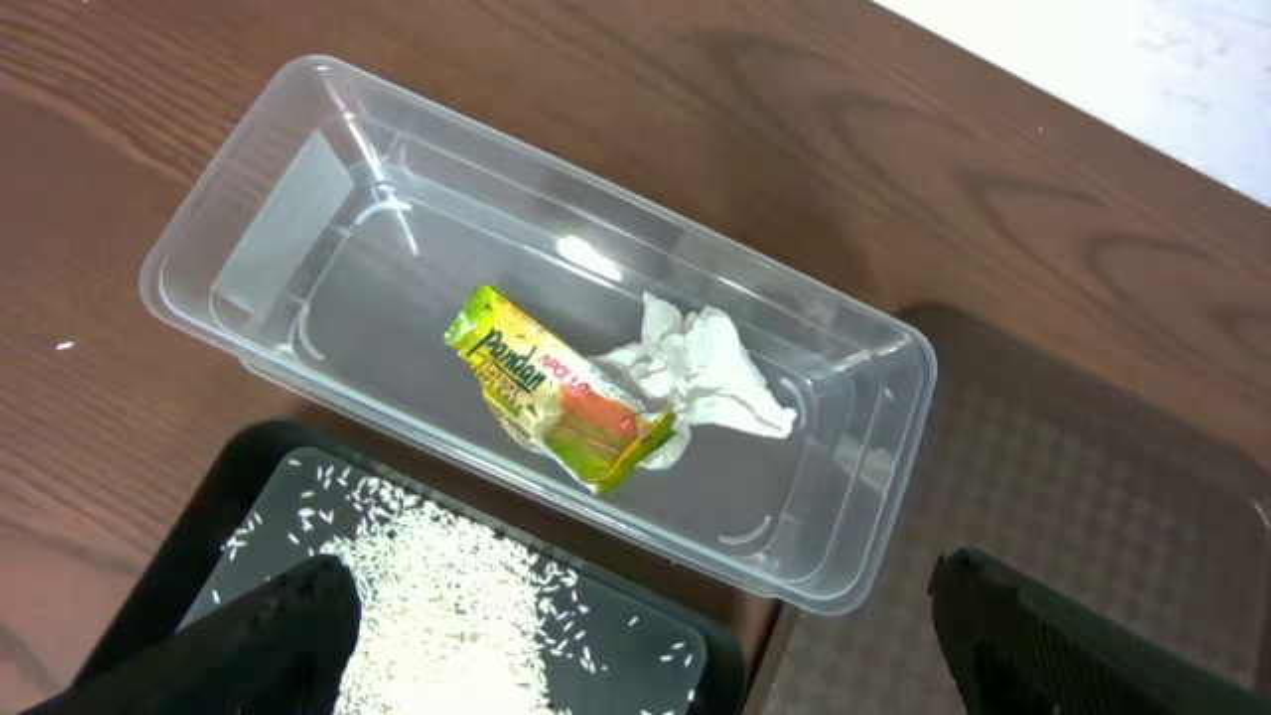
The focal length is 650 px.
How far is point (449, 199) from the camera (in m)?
0.376
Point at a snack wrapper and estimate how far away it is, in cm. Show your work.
Location: (566, 414)
Edge pixels: (517, 441), (577, 355)
Span in pixels = √((577 − 517)² + (441 − 355)²) = 105 px
Actual span ≈ 5.6 cm
Distance = focal length × actual span ÷ span in pixels = 650 × 5.6 ÷ 105 = 34.7 cm
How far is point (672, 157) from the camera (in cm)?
41.7
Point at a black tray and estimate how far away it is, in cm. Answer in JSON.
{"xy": [191, 569], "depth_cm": 31.0}
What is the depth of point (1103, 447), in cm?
40.6
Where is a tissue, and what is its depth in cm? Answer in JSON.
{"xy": [686, 368], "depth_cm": 33.9}
